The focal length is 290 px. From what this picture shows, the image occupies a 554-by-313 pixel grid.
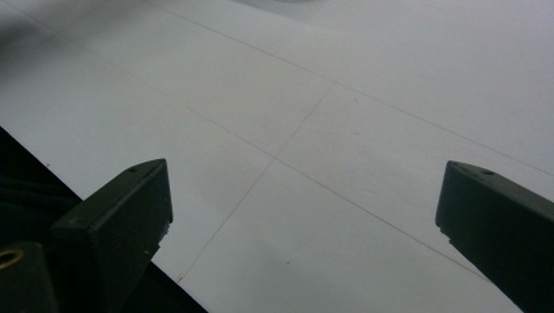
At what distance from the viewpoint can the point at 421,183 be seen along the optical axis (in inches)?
7.90

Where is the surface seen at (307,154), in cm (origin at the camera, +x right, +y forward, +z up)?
(2.4, 21.9, 0.1)

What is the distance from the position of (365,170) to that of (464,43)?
0.17m

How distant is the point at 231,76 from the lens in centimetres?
26.6

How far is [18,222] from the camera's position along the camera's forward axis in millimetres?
211

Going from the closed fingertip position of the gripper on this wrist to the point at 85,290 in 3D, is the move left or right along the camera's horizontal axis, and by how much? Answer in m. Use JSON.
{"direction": "left", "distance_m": 0.049}

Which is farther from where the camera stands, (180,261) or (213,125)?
(213,125)

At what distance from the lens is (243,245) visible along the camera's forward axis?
0.19 meters

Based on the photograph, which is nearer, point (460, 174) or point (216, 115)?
point (460, 174)

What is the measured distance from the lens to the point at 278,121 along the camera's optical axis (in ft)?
0.78

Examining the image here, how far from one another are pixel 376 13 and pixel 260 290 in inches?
11.23

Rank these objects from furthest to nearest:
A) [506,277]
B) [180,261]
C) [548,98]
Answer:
[548,98], [180,261], [506,277]

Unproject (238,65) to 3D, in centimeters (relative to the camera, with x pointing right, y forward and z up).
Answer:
(-3.7, 27.3, 8.7)

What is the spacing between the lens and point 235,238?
19.2 cm

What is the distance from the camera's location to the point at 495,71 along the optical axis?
245 millimetres

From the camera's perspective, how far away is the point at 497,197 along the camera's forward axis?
0.236ft

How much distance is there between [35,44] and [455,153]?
0.43m

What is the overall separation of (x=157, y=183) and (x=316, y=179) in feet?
0.46

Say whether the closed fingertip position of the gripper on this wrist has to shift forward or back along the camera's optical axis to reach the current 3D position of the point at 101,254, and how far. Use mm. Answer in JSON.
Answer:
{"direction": "back", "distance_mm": 53}

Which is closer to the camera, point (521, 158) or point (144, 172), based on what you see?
point (144, 172)

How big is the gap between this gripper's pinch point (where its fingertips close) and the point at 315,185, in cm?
9.7

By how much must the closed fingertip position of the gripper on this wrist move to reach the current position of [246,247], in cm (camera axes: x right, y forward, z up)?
(-2.9, 7.7, -5.4)

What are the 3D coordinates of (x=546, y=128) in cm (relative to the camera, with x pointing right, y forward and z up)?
(20.5, 21.4, 2.1)

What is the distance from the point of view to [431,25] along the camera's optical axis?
0.28 m

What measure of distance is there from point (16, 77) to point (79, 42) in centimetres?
7.0

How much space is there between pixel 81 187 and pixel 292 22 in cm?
24.8

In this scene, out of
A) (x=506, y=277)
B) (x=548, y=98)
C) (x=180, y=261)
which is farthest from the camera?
(x=548, y=98)
